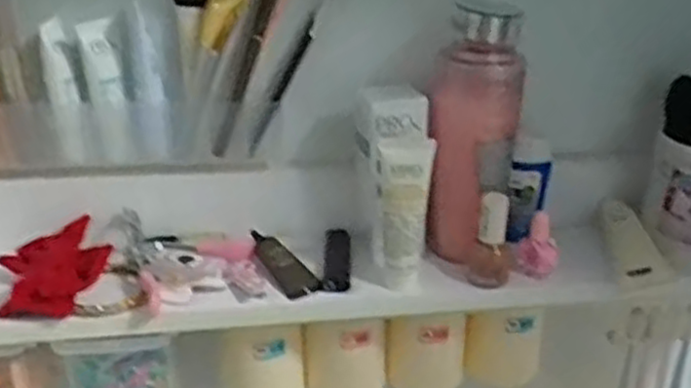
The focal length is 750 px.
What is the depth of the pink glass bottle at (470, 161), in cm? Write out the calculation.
Edges: (488, 0), (465, 277)
Actual span: about 19.5 cm
Apparent span = sqrt((488 - 465)^2 + (277 - 0)^2) = 278 px
Depth = focal length * actual span / apparent span = 750 * 19.5 / 278 = 52.6 cm
